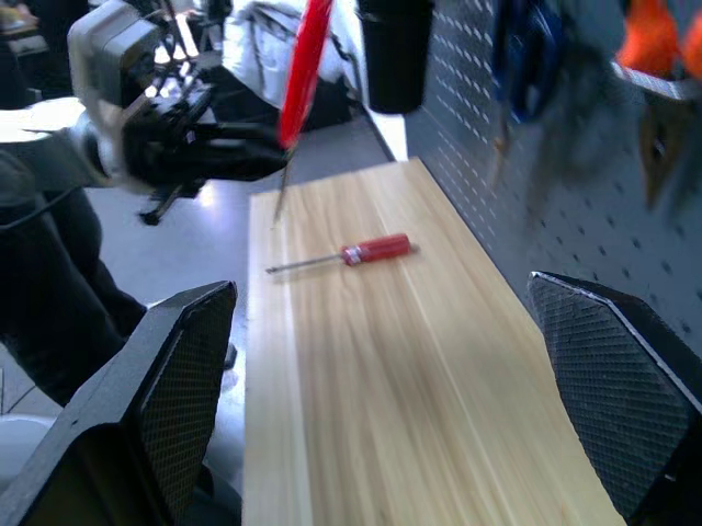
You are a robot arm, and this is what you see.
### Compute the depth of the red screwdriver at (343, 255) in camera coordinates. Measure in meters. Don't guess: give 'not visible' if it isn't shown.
0.531

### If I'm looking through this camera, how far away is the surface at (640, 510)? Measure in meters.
0.067

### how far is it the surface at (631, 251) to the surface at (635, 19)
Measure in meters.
0.141

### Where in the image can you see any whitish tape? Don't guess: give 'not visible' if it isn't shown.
not visible

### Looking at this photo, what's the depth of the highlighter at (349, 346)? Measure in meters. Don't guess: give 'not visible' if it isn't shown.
not visible

